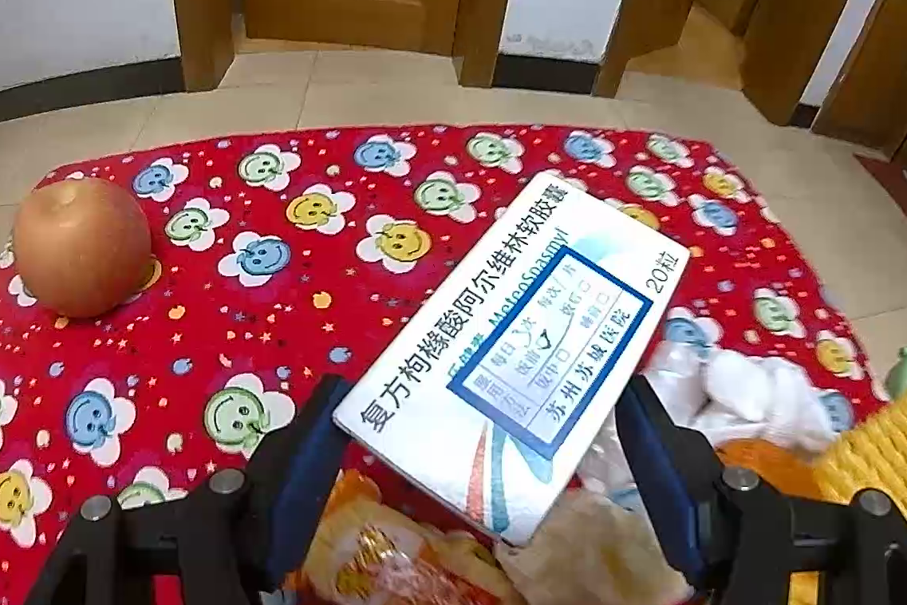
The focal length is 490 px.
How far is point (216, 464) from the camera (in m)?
0.158
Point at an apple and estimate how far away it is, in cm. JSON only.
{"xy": [81, 247], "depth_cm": 16.4}
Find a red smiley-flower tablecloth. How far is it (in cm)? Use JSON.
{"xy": [273, 303], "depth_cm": 21.4}
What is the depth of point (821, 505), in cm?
6.6
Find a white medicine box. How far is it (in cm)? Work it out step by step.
Pixel: (520, 343)
Opposite edges: (436, 290), (613, 408)
Size in the image = √((613 − 436)² + (408 − 290)²) = 213 px
Actual size ≈ 5.0 cm
Depth = focal length × actual size / size in the image = 490 × 5.0 / 213 = 11.5 cm
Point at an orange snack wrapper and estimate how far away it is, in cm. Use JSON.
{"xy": [416, 583], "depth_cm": 12.9}
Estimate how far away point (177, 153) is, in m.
0.270
